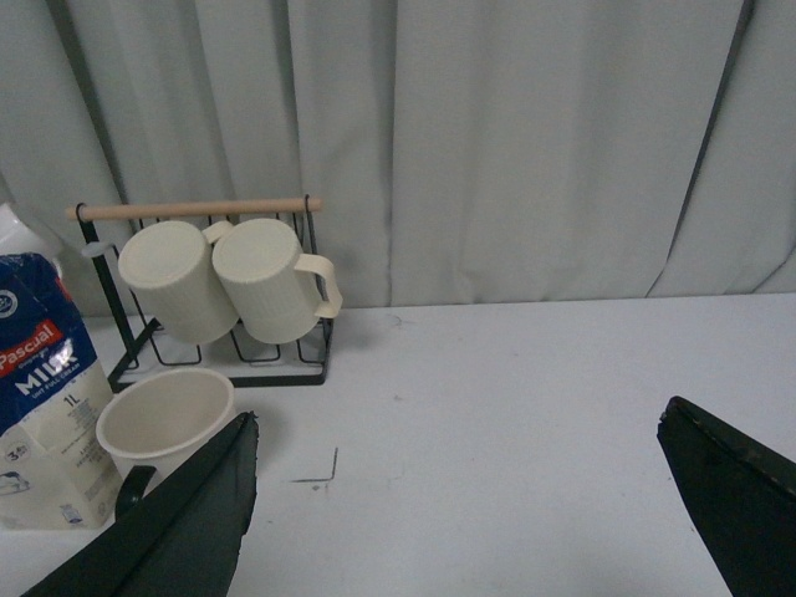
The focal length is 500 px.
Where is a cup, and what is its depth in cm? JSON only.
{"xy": [168, 417], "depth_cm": 40.4}
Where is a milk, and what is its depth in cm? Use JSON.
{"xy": [44, 398], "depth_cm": 32.0}
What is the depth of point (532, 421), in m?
0.463
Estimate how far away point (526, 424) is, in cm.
46.0
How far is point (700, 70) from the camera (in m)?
0.469
